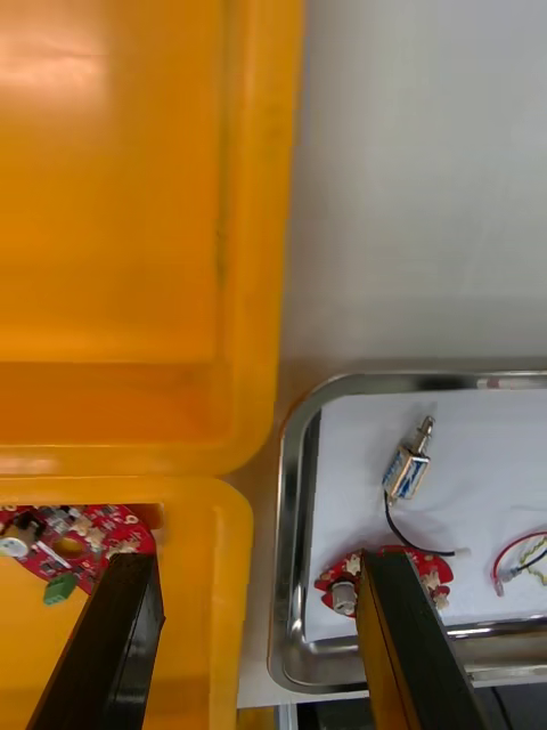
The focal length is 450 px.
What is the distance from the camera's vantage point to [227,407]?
0.599ft

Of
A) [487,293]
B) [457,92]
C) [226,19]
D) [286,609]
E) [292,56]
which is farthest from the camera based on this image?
[286,609]

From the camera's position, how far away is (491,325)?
0.818 feet

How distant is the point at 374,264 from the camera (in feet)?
0.751

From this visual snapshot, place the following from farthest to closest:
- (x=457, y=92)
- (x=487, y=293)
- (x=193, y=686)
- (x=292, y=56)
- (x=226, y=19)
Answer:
(x=193, y=686), (x=487, y=293), (x=457, y=92), (x=226, y=19), (x=292, y=56)

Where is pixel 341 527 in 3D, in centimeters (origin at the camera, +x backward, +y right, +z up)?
(-29.4, 5.2, -11.4)

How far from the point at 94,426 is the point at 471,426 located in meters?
0.216

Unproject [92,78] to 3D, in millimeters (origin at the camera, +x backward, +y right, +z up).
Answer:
(-183, -70, 114)

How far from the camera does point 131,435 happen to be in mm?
182

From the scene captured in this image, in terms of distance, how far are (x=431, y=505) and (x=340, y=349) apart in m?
0.133

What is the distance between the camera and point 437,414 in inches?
10.48

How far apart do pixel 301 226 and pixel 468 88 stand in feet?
0.317

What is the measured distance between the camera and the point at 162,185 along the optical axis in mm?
202

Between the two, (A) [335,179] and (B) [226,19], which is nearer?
(B) [226,19]

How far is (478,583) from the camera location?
1.081 ft

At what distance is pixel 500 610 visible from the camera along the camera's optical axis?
0.346 meters

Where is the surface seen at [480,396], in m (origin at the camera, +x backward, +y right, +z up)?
(-0.265, 0.129, -0.025)

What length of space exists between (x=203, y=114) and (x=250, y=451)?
0.476 ft

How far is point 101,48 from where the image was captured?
0.588 feet

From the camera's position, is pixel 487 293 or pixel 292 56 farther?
pixel 487 293

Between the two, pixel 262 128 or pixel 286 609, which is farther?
pixel 286 609

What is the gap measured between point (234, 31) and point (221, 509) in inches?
7.90

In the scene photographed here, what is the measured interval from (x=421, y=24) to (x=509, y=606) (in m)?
0.392
